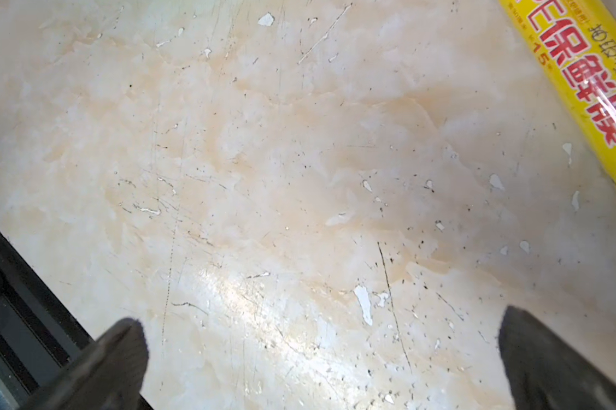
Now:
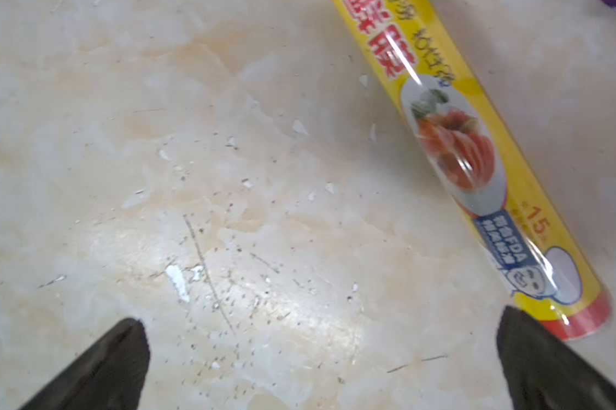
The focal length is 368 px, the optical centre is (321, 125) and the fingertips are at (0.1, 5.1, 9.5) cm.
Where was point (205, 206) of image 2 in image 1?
[397, 238]
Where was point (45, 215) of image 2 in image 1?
[263, 217]
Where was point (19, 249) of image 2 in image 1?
[239, 242]
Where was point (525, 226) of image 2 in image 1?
out of view
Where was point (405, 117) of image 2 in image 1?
out of view
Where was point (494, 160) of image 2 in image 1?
out of view
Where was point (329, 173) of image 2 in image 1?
[525, 232]
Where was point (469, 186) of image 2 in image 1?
out of view
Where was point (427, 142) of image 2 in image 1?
out of view
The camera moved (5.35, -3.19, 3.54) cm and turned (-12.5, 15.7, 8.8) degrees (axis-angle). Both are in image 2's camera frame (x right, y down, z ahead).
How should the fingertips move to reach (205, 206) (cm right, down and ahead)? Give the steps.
Same point in image 1: (397, 238)
Lens distortion: small
Without the rotation = (397, 238) rotated by (12.5, -15.7, -8.8) degrees = (304, 148)
Parallax in x = 304 - 205 = 99 px
Pixels from centre = 304 - 321 = -17 px
Depth = (focal length × move right - pixels from centre × move ahead) / parallax = (368 × 5.35 - (-17) × 3.54) / 99 = (1968.8 - (-60.18)) / 99 = 2028.98 / 99 = 20.5 cm
Right of the camera ≈ -6.5 cm
Down from the camera ≈ 4.2 cm
From the fingertips = (right, down, depth) - fingertips = (-6.5, 4.2, 20.5) - (0.1, 5.1, 9.5) = (-6.6, -0.9, 11.0) cm
Between the fingers? no
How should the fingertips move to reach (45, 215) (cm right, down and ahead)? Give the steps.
Same point in image 1: (263, 217)
Lens distortion: small
Without the rotation = (263, 217) rotated by (12.5, -15.7, -8.8) degrees = (166, 155)
Parallax in x = 166 - 45 = 121 px
Pixels from centre = 166 - 321 = -155 px
Depth = (focal length × move right - pixels from centre × move ahead) / parallax = (368 × 5.35 - (-155) × 3.54) / 121 = (1968.8 - (-548.7)) / 121 = 2517.5 / 121 = 20.8 cm
Right of the camera ≈ -15.6 cm
Down from the camera ≈ 4.8 cm
From the fingertips = (right, down, depth) - fingertips = (-15.6, 4.8, 20.8) - (0.1, 5.1, 9.5) = (-15.7, -0.3, 11.3) cm
Between the fingers? no
